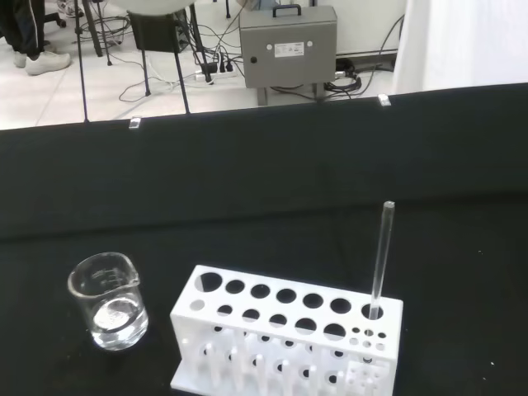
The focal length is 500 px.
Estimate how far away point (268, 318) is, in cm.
50.6
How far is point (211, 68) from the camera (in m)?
2.814
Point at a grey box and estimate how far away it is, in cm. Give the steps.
Pixel: (287, 46)
Endpoints: (242, 50), (336, 44)
Span in pixels = √((336 - 242)² + (50 - 44)²) = 94 px
Actual span ≈ 43.8 cm
Depth = focal length · actual span / span in pixels = 500 · 43.8 / 94 = 233.0 cm
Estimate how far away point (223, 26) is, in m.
2.936
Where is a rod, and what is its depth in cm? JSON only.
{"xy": [380, 259], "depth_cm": 43.0}
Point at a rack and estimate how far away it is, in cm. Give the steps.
Pixel: (284, 338)
Endpoints: (172, 325), (397, 362)
Span in pixels = √((397 - 172)² + (362 - 325)²) = 228 px
Actual span ≈ 22.9 cm
Depth = focal length · actual span / span in pixels = 500 · 22.9 / 228 = 50.2 cm
